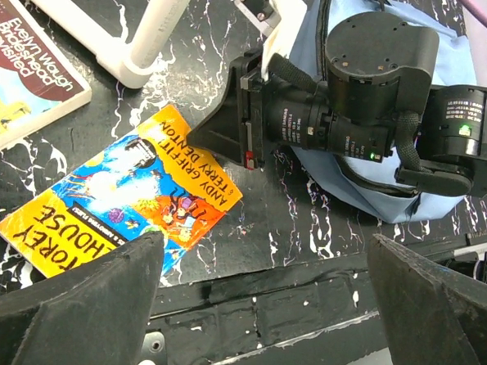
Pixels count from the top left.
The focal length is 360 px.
How should I move, left or right, to get my gripper in line with the bag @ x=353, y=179?
[a] left
[b] right
=> b
Estimate the distance from the fingertips to the book @ x=6, y=85.
[a] 48.3 centimetres
[b] 29.5 centimetres
=> b
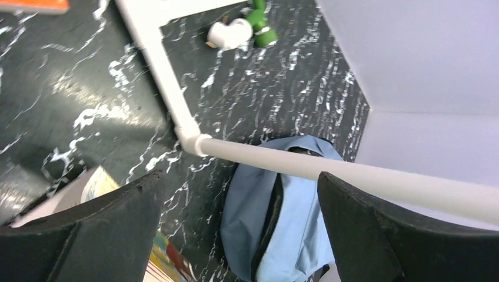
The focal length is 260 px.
How should I move, left or right, to get my gripper in line with the bag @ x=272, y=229?
[a] left
[b] right
=> b
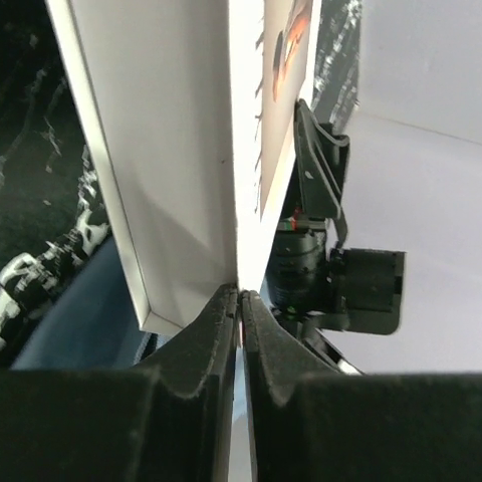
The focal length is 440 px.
How should I move, left or right, to get my gripper in line with the white hardback book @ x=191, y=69?
[a] right
[b] left
=> b
